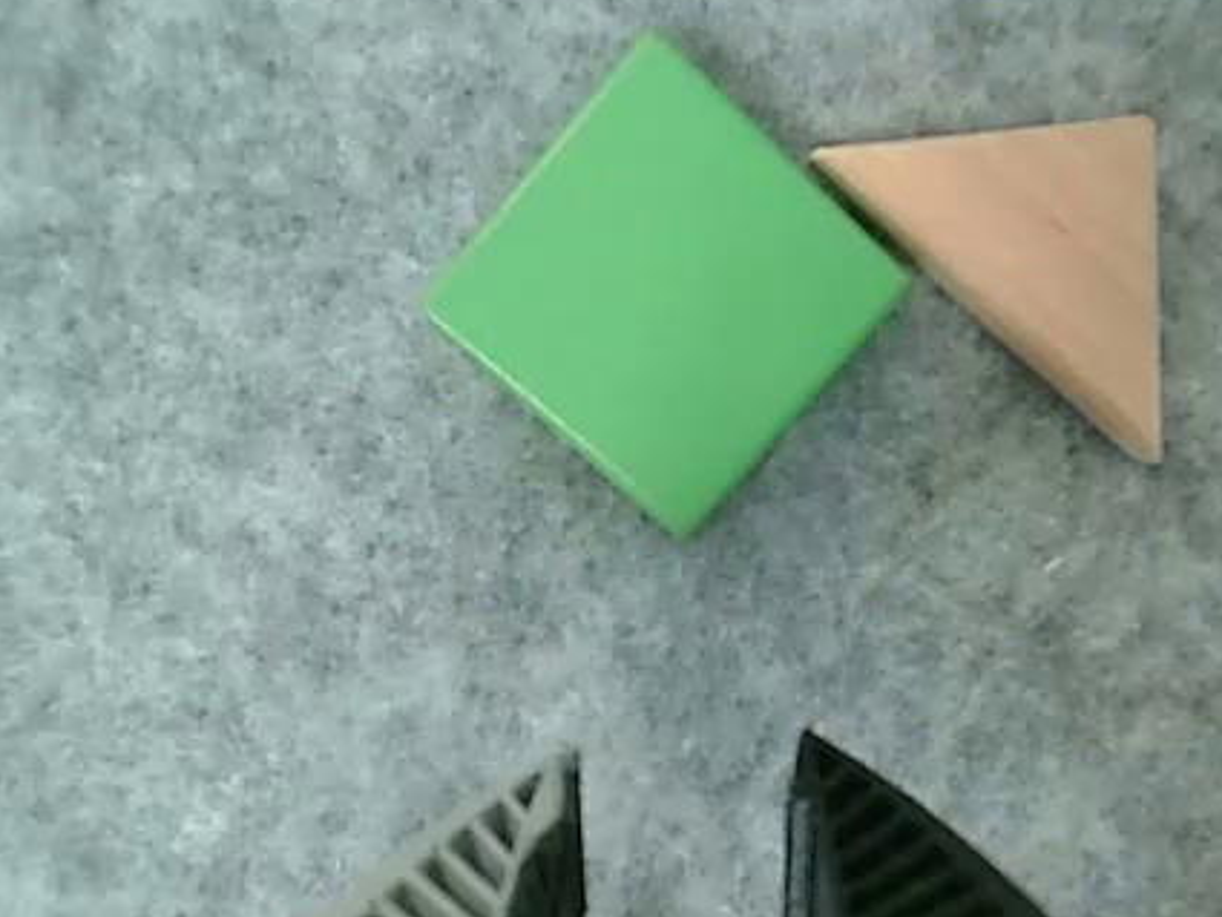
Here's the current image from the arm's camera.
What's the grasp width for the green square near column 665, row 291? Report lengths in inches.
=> 1.3 inches
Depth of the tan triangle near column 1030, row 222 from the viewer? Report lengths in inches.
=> 5.1 inches
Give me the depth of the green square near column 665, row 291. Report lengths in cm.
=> 12.7 centimeters
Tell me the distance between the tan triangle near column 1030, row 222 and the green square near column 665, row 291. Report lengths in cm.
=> 3.7 centimeters
